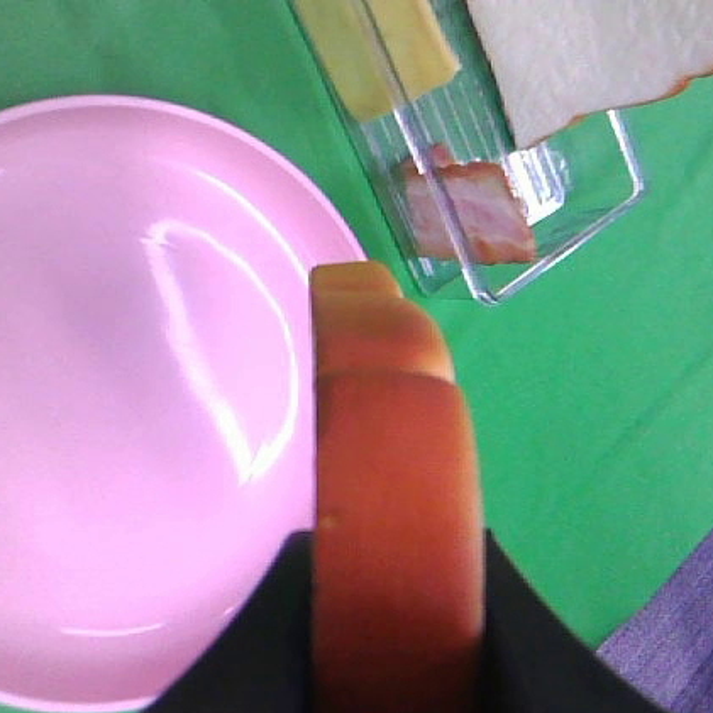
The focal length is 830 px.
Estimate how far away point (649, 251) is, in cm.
51.1
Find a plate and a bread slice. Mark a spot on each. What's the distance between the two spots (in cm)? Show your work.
Plate: at (78, 441), depth ≈ 29.6 cm
Bread slice: at (568, 60), depth ≈ 39.7 cm
Offset in the image plane ≈ 25.9 cm
Depth offset = 39.7 - 29.6 = 10.1 cm
Straight-line distance = √(offset in the image plane² + depth offset²) = √(25.9² + 10.1²) = 27.8 cm
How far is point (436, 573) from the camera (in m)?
0.087
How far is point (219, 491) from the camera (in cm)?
32.6
